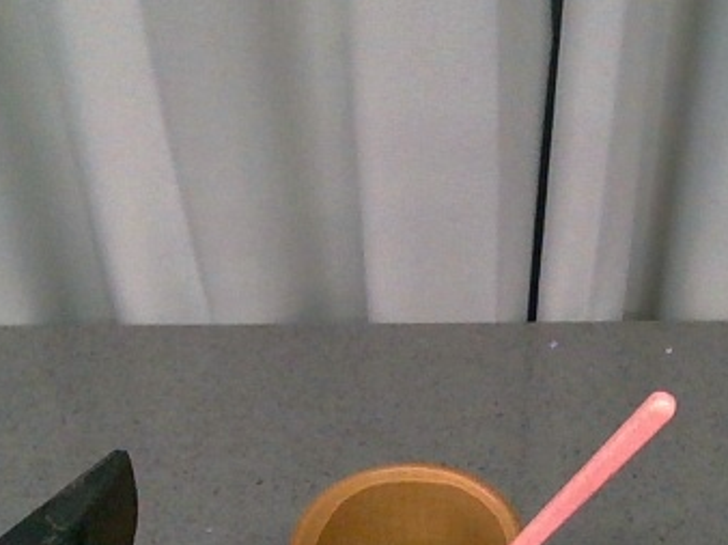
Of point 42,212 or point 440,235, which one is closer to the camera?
point 440,235

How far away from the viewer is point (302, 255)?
66.3 centimetres

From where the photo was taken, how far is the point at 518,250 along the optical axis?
63.3 centimetres

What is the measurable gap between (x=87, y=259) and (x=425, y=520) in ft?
1.487

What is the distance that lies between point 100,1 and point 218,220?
16.6 cm

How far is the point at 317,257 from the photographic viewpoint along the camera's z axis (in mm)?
670

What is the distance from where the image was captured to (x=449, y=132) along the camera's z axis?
577 mm

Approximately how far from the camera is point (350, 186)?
630 mm

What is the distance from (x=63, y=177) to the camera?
65.7cm

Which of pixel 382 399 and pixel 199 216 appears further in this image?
pixel 199 216

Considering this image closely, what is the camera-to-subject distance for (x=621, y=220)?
61.6cm

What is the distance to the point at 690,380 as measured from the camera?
1.915ft

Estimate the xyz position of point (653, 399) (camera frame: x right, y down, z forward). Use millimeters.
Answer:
(76, 33, 221)

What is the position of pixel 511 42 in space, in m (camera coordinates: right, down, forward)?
(0.094, -0.147, 0.544)

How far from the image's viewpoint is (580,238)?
0.616 meters

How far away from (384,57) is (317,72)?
0.057m

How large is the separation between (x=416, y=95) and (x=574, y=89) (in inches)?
4.05

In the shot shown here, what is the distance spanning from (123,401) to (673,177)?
0.424m

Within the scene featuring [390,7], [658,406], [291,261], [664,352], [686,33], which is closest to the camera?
[658,406]

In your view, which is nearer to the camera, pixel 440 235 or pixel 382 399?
pixel 382 399

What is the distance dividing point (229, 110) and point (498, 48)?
0.603 feet

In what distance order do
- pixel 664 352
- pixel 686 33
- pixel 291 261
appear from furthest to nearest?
1. pixel 291 261
2. pixel 664 352
3. pixel 686 33

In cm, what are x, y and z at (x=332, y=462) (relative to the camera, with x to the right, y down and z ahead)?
(-1.9, 11.6, 52.3)
